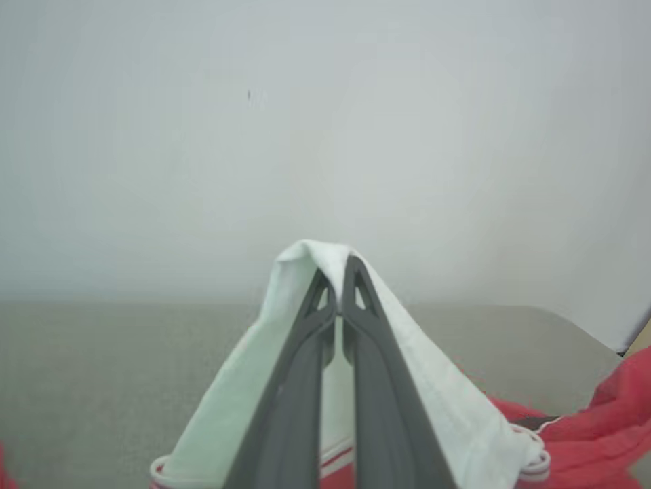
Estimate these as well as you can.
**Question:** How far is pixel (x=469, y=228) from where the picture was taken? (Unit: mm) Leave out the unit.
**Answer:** 668

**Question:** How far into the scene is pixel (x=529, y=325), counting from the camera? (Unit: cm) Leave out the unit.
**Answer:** 57

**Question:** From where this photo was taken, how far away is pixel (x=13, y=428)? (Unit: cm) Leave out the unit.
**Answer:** 22

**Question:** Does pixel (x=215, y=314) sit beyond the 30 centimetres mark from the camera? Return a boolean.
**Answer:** True

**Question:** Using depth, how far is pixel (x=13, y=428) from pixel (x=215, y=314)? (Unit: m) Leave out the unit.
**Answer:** 0.20

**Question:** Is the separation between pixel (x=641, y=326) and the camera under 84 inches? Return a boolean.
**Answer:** True

